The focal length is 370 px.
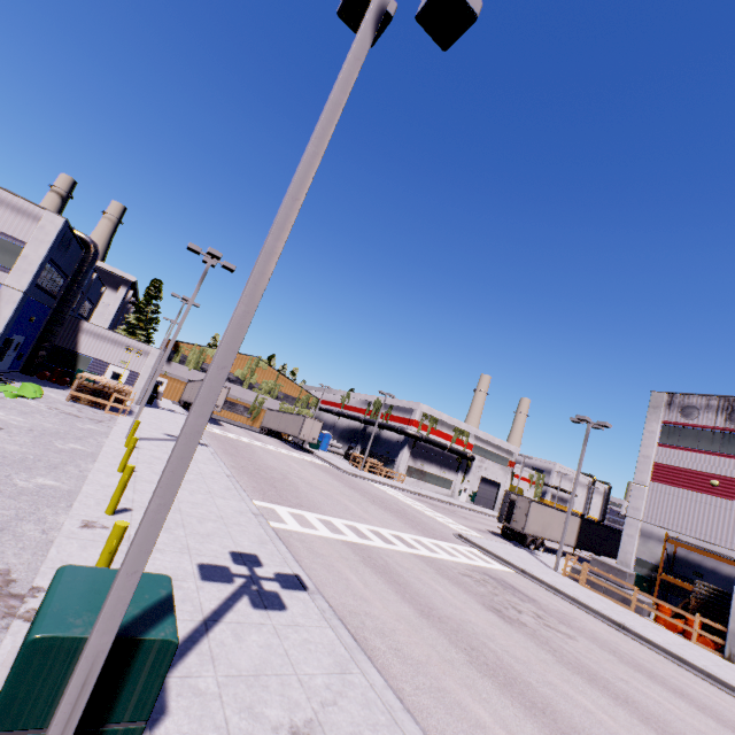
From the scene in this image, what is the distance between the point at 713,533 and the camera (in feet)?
78.0

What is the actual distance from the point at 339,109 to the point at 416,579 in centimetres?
1374

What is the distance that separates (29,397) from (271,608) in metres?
19.3

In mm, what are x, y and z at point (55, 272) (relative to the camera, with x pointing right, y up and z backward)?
(-21847, 6639, -25750)

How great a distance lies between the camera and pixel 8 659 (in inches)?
162

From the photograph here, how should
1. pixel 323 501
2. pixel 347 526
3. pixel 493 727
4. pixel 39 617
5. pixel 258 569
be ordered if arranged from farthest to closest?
pixel 323 501 > pixel 347 526 > pixel 258 569 > pixel 493 727 > pixel 39 617

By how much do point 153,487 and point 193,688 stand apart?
848 centimetres

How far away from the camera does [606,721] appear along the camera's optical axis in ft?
26.4

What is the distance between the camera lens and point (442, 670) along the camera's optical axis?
7.76 m

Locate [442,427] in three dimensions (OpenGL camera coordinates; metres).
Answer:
(10.87, -8.72, -53.12)

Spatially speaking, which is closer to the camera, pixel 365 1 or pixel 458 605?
pixel 365 1

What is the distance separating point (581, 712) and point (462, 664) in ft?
8.90

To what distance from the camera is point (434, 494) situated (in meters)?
48.8

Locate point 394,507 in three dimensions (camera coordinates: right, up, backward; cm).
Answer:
(202, -1046, -2755)

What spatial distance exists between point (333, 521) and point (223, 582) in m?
9.66

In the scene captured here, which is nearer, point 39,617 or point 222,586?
point 39,617

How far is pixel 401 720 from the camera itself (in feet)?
17.8

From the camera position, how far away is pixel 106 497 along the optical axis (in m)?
9.69

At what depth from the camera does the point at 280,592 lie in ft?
26.3

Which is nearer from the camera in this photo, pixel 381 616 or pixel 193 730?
pixel 193 730

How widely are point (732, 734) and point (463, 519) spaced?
25.8 metres

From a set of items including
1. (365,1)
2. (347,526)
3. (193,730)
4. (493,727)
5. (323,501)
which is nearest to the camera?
(193,730)

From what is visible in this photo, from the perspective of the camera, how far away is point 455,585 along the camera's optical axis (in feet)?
45.6
